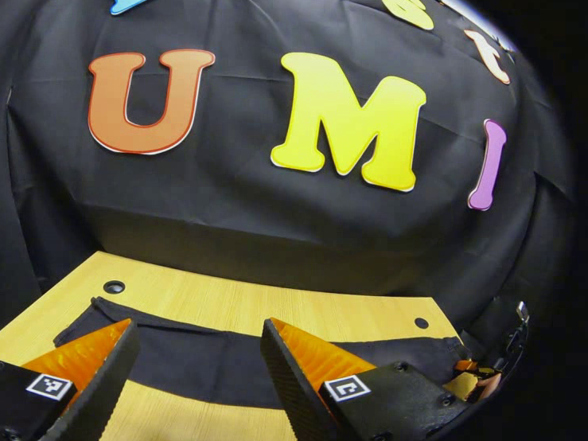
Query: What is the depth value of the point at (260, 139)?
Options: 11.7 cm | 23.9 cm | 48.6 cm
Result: 48.6 cm
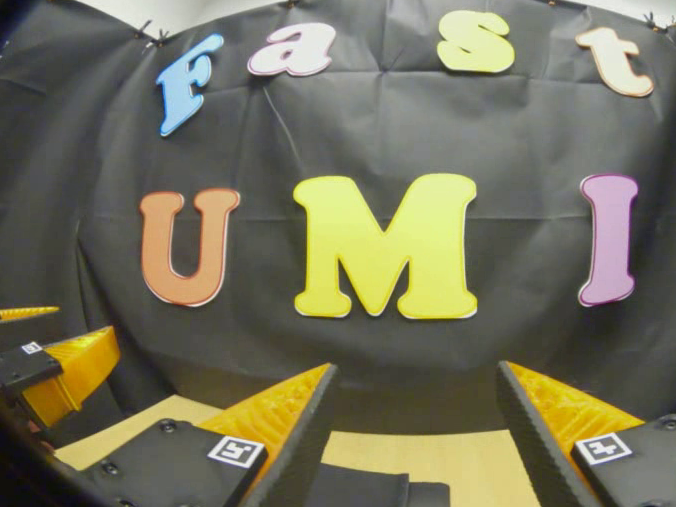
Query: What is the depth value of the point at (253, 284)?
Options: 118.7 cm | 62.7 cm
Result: 62.7 cm
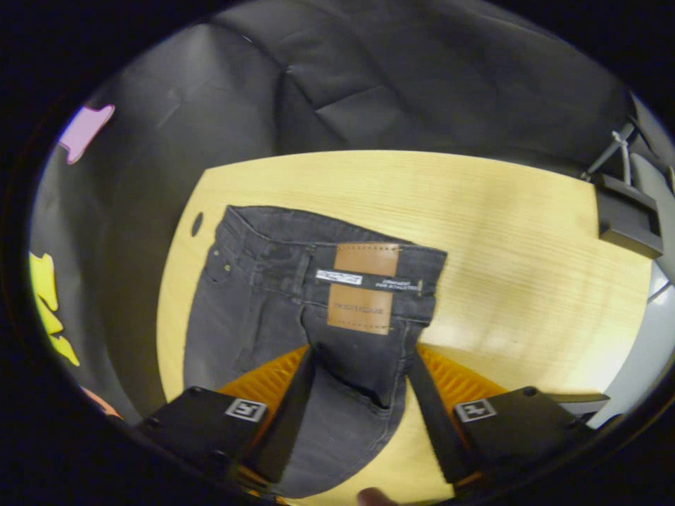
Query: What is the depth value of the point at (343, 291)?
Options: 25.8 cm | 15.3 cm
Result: 15.3 cm
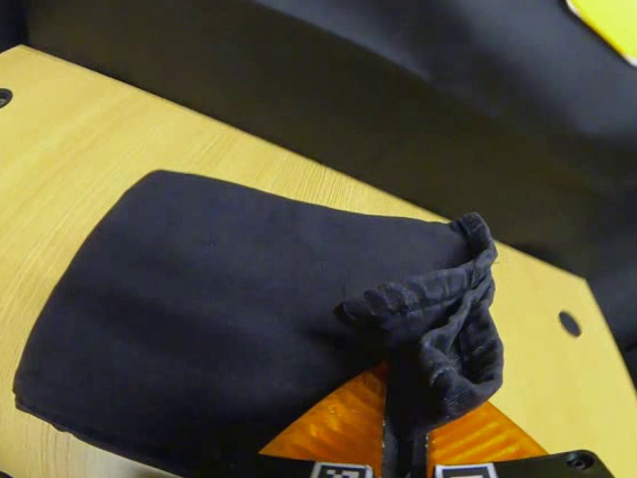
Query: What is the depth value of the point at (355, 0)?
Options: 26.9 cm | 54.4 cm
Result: 26.9 cm
